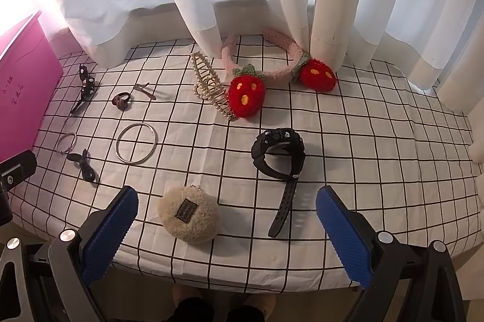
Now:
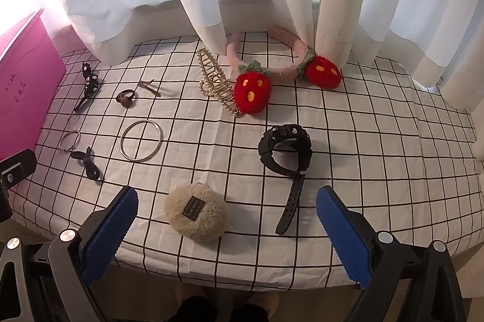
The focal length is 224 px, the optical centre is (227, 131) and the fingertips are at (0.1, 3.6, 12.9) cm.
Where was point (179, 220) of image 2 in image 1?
[172, 222]
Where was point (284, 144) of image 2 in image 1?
[277, 148]
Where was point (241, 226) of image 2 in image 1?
[233, 229]
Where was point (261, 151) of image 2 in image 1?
[253, 154]
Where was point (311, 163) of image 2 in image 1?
[304, 166]
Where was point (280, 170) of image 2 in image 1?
[272, 173]
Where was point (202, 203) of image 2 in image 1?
[195, 206]
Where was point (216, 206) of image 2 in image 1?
[208, 209]
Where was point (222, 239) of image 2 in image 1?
[215, 241]
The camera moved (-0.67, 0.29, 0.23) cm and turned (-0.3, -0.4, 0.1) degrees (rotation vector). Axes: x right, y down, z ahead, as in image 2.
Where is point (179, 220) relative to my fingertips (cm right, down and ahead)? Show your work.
In image 1: (172, 222)
Lens distortion: small
Without the rotation = (172, 222) rotated by (0.3, 0.4, -0.1) degrees = (174, 221)
Parallax in x = 174 - 179 = -5 px, too small to triangulate
Estimated depth ≈ 23.1 cm
Right of the camera ≈ -5.3 cm
Down from the camera ≈ 9.9 cm
From the fingertips = (right, down, depth) - fingertips = (-5.3, 9.9, 23.1) - (0.1, 3.6, 12.9) = (-5.4, 6.3, 10.2) cm
Between the fingers? no
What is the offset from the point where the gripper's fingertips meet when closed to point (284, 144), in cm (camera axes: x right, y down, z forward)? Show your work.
In image 1: (277, 148)
Lens distortion: small
Without the rotation = (277, 148) rotated by (0.3, 0.4, -0.1) degrees = (279, 147)
Parallax in x = 279 - 284 = -5 px, too small to triangulate
Estimated depth ≈ 27.1 cm
Right of the camera ≈ 7.2 cm
Down from the camera ≈ 1.7 cm
From the fingertips = (right, down, depth) - fingertips = (7.2, 1.7, 27.1) - (0.1, 3.6, 12.9) = (7.1, -1.9, 14.2) cm
Between the fingers? no
